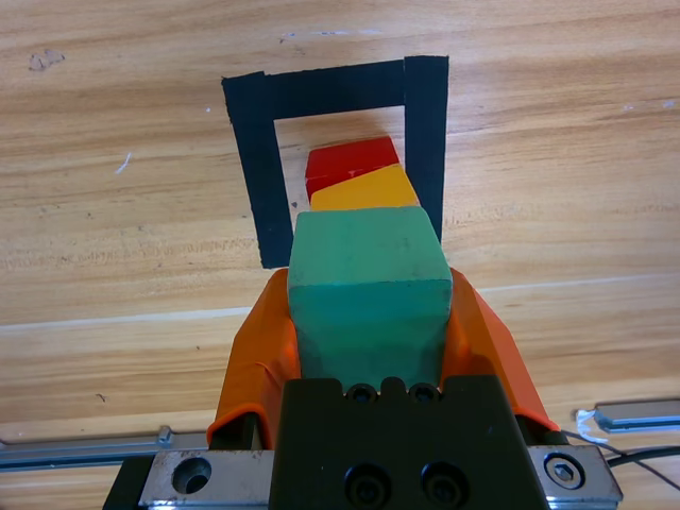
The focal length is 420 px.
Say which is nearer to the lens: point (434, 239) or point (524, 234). point (434, 239)
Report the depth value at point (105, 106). approx. 19.5 cm
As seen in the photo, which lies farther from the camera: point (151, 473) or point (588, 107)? point (588, 107)
